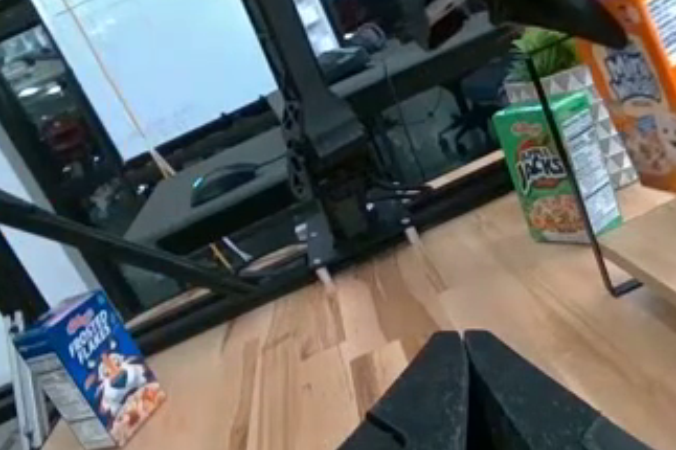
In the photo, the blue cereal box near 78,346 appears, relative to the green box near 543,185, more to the left.
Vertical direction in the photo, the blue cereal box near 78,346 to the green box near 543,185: up.
